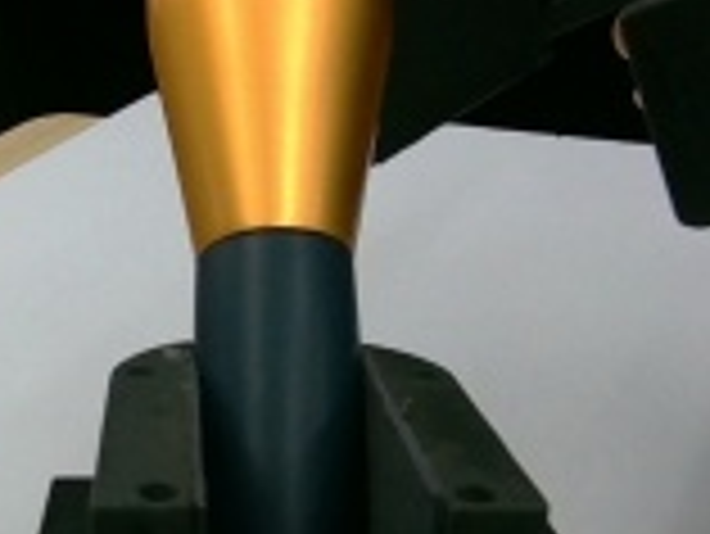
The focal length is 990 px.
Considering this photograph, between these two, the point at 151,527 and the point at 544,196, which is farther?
the point at 544,196

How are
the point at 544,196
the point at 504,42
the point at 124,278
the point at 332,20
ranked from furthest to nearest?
the point at 544,196 > the point at 124,278 > the point at 504,42 > the point at 332,20

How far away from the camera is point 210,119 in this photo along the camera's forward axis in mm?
92

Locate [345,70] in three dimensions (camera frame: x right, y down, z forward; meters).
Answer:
(-0.001, -0.018, 0.095)

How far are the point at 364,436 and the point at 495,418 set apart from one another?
0.231 meters

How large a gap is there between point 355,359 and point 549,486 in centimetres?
21.1

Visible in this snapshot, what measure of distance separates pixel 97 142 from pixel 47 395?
0.841 feet

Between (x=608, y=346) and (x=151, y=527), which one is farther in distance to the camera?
(x=608, y=346)

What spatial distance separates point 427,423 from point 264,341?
1.6cm

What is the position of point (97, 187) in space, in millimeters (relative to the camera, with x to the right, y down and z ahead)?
(-131, -40, 491)

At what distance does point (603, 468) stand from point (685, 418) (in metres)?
0.037

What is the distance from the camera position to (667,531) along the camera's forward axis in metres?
0.270

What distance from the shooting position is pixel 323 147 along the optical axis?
9.2 cm

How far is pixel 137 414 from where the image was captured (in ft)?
0.266

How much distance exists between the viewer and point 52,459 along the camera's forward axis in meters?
0.297

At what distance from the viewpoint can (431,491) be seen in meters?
0.072

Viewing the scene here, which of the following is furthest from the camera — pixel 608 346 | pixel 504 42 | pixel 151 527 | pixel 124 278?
pixel 124 278

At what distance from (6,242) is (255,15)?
380mm

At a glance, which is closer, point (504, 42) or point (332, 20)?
point (332, 20)

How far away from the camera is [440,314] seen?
1.225 ft

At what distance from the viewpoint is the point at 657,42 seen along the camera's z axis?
0.098 meters

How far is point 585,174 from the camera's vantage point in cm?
48.5

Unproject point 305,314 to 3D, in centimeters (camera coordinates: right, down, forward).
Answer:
(-0.5, 0.4, 8.7)
